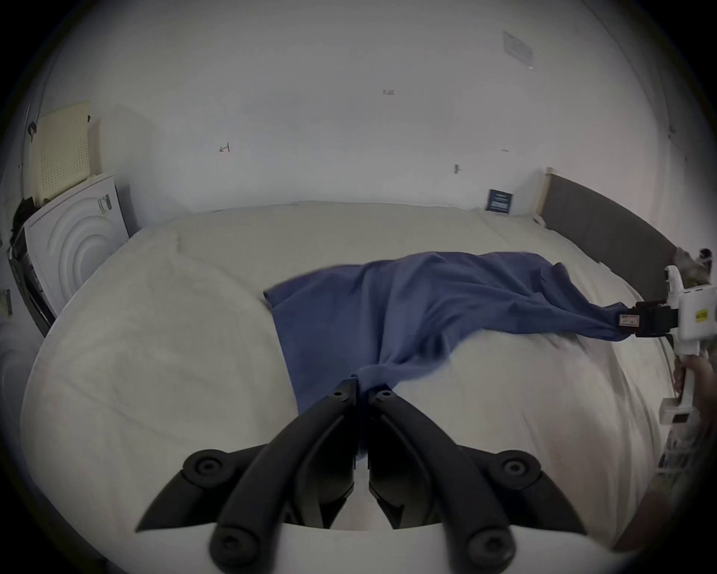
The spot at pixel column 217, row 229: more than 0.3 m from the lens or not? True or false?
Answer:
true
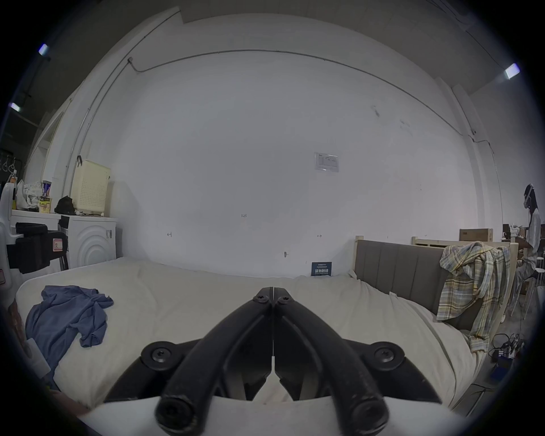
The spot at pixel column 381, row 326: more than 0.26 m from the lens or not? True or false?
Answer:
true
